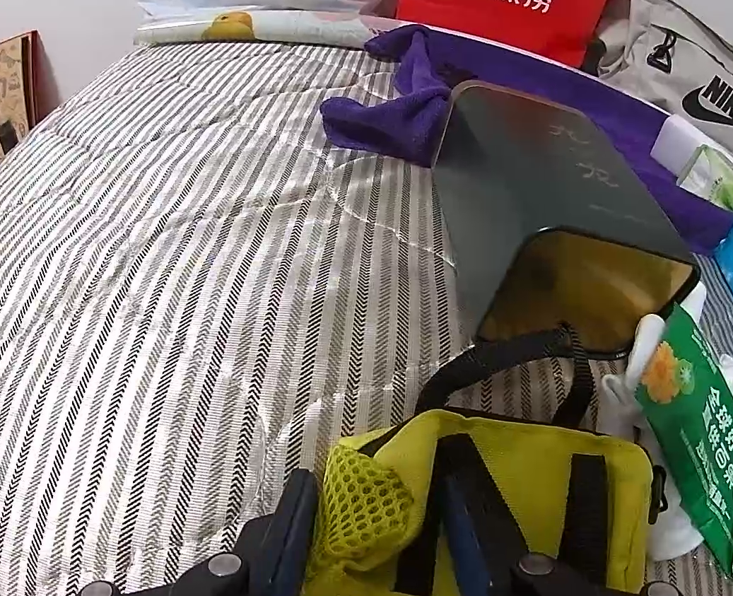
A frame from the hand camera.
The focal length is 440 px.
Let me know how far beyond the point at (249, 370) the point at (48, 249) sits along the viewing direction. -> Around 0.025 m
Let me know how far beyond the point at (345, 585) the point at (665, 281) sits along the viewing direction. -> Around 0.041 m
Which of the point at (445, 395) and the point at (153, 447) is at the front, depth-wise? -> The point at (153, 447)
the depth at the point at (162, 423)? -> Around 0.125 m
